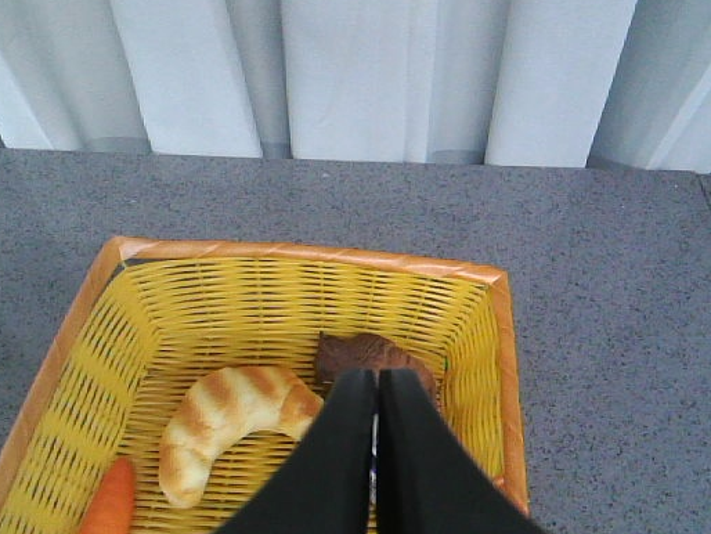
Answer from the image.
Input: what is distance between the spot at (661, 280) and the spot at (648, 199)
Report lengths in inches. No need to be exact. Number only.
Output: 4
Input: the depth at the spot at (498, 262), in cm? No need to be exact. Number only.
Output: 57
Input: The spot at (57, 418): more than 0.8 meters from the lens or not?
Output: No.
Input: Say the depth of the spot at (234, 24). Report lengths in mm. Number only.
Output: 541
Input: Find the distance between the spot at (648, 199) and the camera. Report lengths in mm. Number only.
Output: 612
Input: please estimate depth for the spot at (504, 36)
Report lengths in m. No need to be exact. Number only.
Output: 0.56
